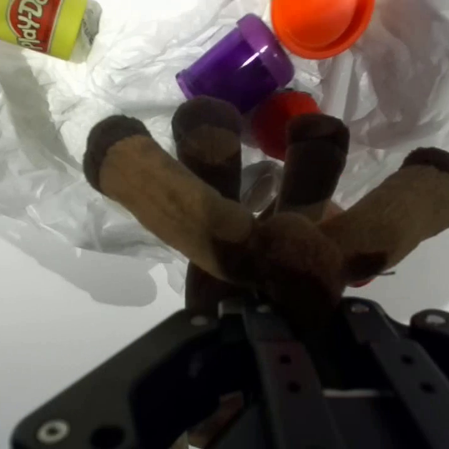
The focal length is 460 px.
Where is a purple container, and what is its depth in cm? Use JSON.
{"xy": [243, 69], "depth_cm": 25.2}
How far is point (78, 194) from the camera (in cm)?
30.3
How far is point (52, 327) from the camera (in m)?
0.419
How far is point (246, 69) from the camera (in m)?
0.252
